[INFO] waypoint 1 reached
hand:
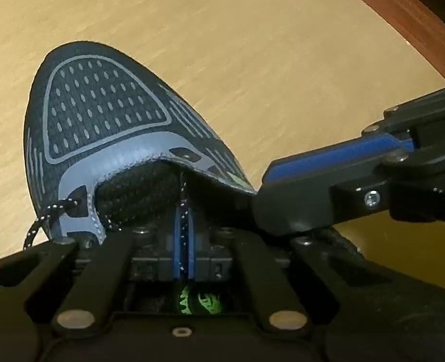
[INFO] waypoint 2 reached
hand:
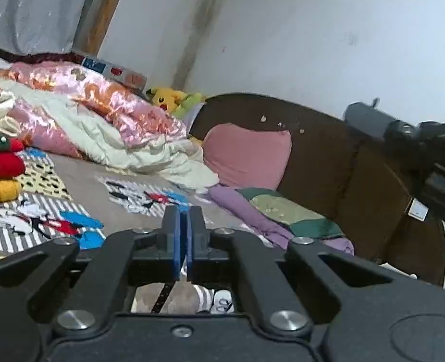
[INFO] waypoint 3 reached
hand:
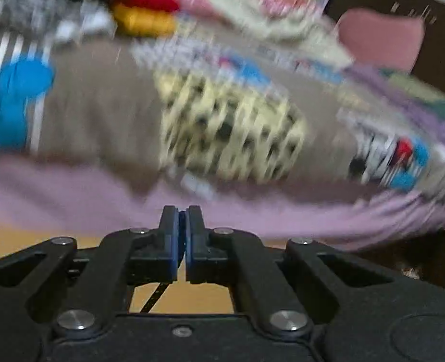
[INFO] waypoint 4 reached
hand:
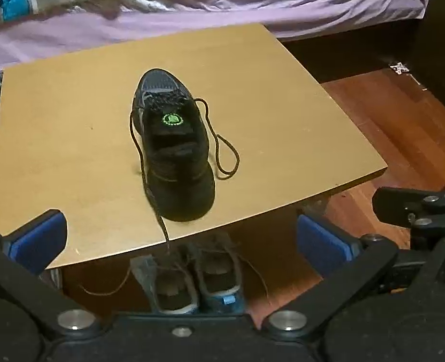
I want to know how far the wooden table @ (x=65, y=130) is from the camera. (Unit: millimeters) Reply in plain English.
About 563mm.
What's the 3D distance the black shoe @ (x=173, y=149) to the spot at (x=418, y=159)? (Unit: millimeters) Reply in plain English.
roughly 913mm
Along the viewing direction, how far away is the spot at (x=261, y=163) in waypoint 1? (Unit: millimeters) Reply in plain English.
Around 233mm.
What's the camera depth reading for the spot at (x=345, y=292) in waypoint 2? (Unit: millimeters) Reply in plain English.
About 73mm from the camera.
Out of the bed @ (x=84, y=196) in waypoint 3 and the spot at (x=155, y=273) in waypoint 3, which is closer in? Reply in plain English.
The spot at (x=155, y=273) in waypoint 3, I think.
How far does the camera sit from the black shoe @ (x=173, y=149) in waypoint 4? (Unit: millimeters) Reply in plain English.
I'd estimate 430mm.
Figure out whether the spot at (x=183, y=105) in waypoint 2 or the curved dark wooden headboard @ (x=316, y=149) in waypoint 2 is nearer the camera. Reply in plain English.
The curved dark wooden headboard @ (x=316, y=149) in waypoint 2 is closer.
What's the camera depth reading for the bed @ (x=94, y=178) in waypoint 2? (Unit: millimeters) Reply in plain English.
I'd estimate 1217mm.
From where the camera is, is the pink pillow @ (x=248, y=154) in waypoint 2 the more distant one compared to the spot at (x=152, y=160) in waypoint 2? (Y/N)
Y
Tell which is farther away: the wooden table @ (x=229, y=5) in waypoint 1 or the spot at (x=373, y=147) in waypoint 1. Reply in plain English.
The wooden table @ (x=229, y=5) in waypoint 1 is further.
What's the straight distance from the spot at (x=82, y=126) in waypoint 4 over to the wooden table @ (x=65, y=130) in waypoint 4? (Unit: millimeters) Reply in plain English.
Around 29mm, point to point.
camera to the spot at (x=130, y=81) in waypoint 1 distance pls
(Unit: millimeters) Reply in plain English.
Around 166mm.
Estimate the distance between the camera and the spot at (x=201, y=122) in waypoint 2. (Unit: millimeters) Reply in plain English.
It's 2294mm away.
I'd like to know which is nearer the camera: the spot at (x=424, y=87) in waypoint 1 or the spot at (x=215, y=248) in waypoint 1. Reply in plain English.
The spot at (x=215, y=248) in waypoint 1 is closest.
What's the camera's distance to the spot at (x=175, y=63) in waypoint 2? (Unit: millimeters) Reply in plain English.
2684mm from the camera.
